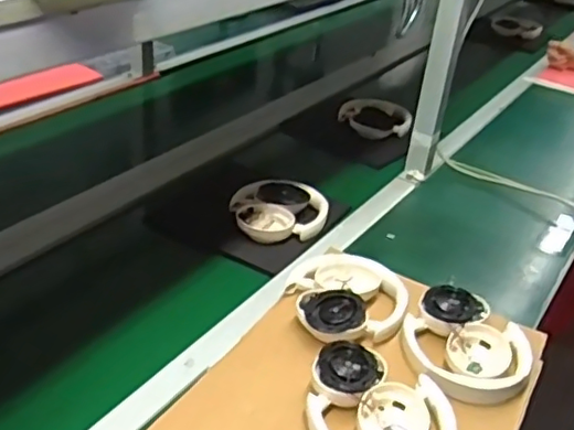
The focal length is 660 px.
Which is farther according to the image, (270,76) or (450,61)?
(270,76)

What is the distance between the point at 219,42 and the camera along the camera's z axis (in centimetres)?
199.6

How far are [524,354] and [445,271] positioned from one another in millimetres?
409

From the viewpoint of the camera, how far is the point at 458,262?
4.038 feet

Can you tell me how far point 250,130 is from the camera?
1.410 metres

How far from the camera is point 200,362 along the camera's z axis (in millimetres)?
805

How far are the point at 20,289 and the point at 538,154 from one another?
1.182 metres

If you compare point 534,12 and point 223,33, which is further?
point 534,12

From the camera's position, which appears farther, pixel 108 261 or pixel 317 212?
pixel 108 261

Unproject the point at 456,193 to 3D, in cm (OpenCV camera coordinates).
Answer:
(32.1, -4.1, 125.8)

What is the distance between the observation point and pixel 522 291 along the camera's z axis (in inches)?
46.42

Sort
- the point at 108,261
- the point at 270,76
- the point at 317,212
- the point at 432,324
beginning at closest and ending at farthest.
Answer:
the point at 432,324
the point at 317,212
the point at 108,261
the point at 270,76

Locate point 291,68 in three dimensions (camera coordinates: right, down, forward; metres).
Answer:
(0.018, -0.531, 2.391)

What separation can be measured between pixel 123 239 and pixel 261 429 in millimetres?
1082

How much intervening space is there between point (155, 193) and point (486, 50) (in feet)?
5.109

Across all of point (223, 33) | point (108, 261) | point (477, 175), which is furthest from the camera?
point (223, 33)

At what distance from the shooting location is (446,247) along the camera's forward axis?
1.243 meters

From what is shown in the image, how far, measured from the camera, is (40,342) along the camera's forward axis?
158.6 cm

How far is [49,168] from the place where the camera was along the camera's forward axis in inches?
57.94

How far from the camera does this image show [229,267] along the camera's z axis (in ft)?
3.216

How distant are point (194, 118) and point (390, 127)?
2.869 feet

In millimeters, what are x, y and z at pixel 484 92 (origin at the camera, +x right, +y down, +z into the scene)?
(501, -313, 1692)

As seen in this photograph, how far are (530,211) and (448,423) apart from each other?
591 millimetres
